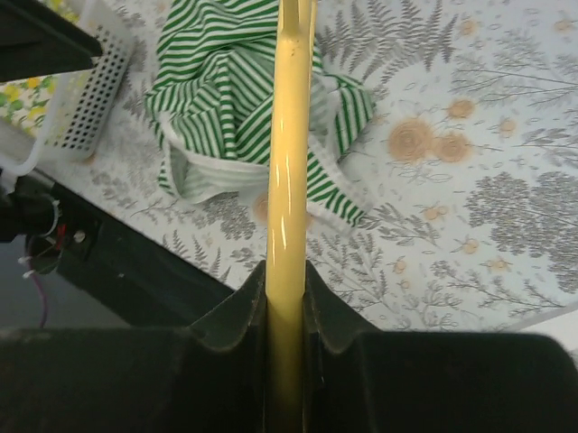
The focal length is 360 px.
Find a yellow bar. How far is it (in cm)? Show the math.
Position in the image: (290, 128)
Endpoints: (268, 215), (305, 216)
Apparent size = sqrt((305 - 268)**2 + (216 - 215)**2) = 37 px
Physical size ~ 1.1 cm
Distance = focal length * physical size / apparent size = 360 * 1.1 / 37 = 10.7 cm
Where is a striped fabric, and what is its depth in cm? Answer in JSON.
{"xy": [209, 99], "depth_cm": 37.5}
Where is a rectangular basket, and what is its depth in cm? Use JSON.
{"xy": [81, 103], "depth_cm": 46.2}
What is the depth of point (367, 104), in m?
0.325
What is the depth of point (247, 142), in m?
0.366
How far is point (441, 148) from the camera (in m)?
0.352
